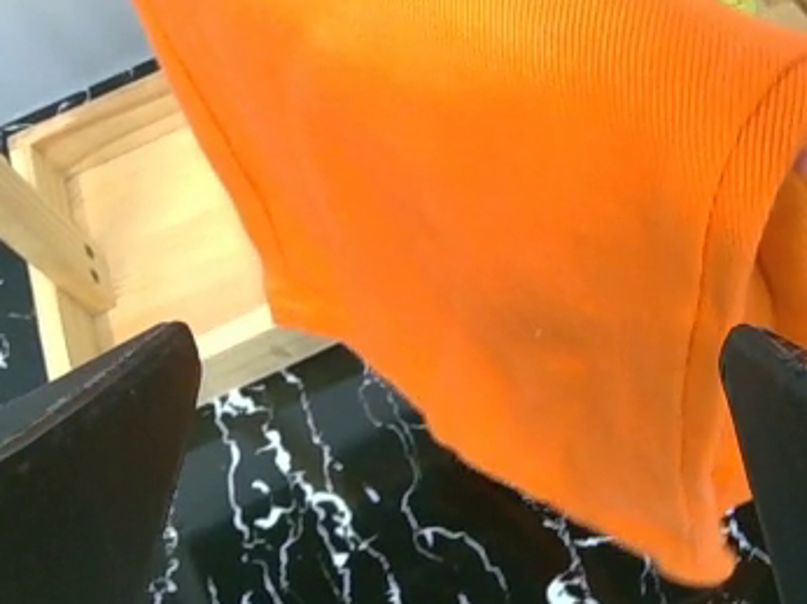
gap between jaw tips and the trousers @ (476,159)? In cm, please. about 5.4 centimeters
